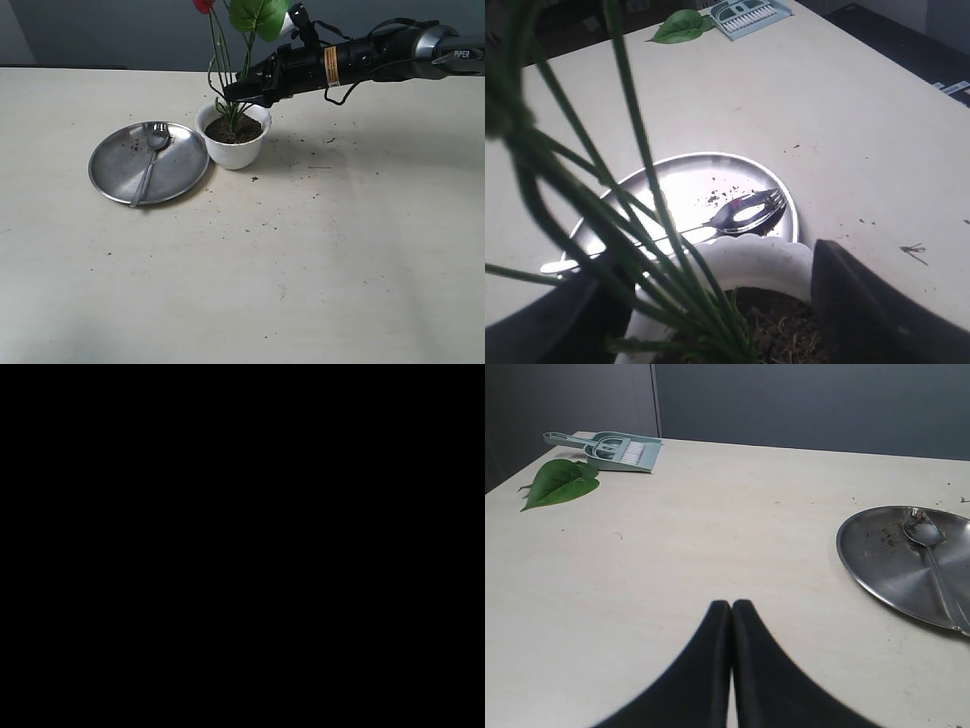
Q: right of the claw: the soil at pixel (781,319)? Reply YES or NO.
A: YES
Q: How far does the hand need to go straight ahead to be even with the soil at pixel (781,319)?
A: 5.1 centimeters
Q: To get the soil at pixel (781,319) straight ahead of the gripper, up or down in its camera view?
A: down
